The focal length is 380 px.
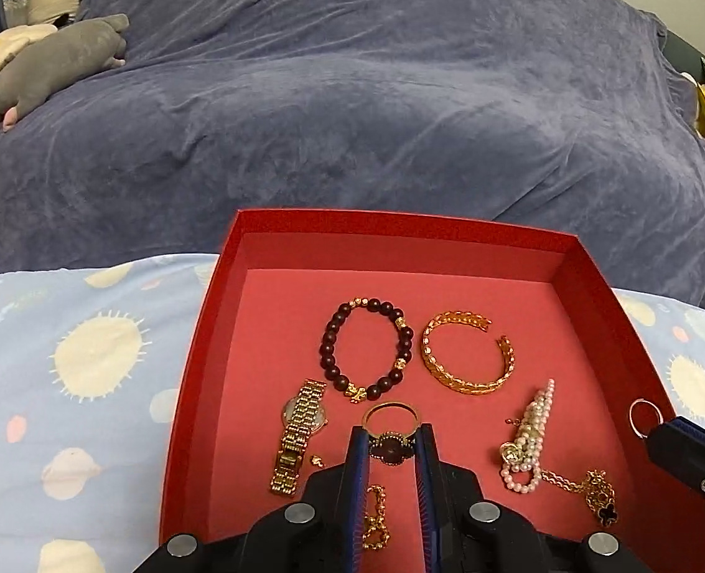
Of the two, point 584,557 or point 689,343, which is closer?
point 584,557

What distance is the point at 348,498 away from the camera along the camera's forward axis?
81 millimetres

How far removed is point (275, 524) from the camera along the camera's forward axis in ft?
0.229

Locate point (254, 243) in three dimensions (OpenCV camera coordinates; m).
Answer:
(-0.065, -0.030, 0.251)

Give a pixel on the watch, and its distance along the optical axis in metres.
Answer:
[300,443], 0.171 metres

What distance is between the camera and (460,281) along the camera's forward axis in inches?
10.69

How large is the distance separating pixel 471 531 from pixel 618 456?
17.9cm

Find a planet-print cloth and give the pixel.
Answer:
(51, 393)

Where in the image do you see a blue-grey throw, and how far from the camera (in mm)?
[393,113], 609 mm

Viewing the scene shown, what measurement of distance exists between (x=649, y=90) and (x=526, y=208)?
2.664 feet

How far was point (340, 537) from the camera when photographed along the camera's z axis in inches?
2.72

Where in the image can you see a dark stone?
(391, 433)

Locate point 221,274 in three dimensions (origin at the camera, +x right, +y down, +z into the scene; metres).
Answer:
(-0.071, -0.008, 0.201)

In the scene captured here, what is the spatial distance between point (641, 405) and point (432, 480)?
0.171m

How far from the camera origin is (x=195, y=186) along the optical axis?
25.32 inches

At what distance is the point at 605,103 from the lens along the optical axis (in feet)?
2.671

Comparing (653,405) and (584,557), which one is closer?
(584,557)

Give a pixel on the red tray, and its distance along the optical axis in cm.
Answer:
(206, 324), 17.8 cm

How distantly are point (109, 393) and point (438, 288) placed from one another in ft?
0.737

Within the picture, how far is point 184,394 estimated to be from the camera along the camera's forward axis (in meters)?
0.142

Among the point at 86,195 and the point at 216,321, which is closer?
the point at 216,321

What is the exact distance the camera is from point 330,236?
0.252 metres
